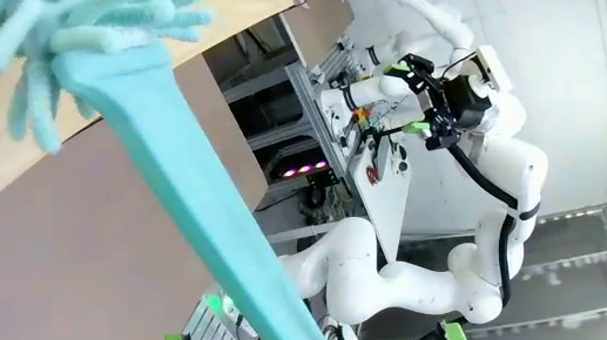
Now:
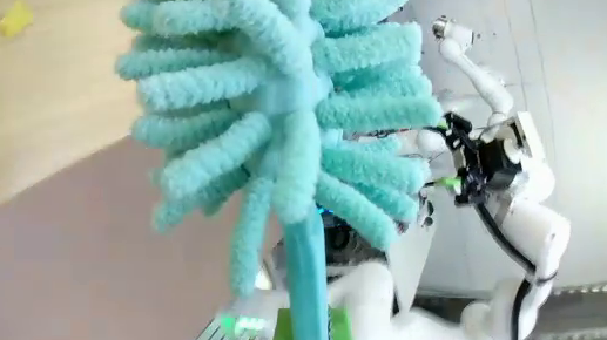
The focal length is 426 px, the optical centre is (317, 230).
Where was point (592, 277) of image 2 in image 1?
[574, 203]
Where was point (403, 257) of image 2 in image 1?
[381, 206]
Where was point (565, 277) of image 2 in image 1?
[547, 206]
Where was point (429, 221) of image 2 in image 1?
[403, 166]
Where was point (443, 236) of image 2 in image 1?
[419, 180]
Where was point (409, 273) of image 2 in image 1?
[390, 222]
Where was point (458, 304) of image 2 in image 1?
[444, 246]
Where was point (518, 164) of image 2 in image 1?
[486, 99]
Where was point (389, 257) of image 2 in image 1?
[368, 208]
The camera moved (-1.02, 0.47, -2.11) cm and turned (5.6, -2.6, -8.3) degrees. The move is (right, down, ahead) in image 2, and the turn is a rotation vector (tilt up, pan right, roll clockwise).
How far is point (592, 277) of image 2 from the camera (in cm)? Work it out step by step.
In image 1: (574, 203)
Lens distortion: too large to triangulate
Depth by eye: about 343.0 cm
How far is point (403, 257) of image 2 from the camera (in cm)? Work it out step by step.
In image 1: (381, 206)
Lens distortion: small
With the camera's turn undone = (381, 206) rotated by (-5.6, 2.6, 8.3) degrees = (401, 258)
Disparity in x = 401 - 403 = -2 px, too small to triangulate
Depth by eye: about 227.3 cm
